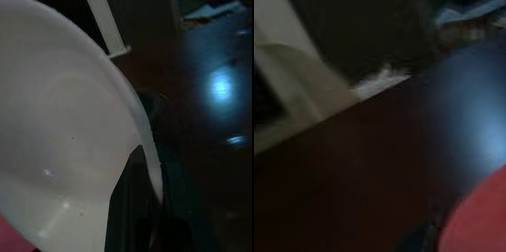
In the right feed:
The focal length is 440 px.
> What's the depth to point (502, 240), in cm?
26.9 centimetres
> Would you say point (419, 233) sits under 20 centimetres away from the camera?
Yes
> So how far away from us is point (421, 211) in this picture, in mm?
339 millimetres
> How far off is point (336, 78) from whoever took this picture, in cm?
92.9 centimetres
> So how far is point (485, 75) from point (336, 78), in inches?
17.9 inches
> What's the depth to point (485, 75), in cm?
52.8 centimetres
